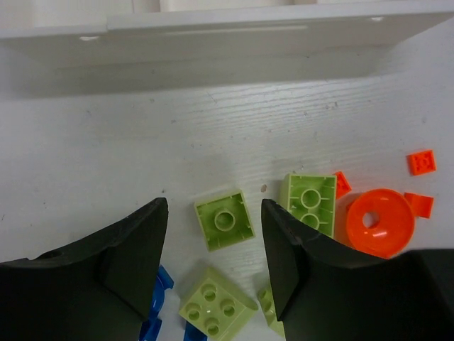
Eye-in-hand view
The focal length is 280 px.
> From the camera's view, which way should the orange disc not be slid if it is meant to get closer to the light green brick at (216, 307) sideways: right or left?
right
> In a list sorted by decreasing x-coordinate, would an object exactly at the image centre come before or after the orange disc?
after
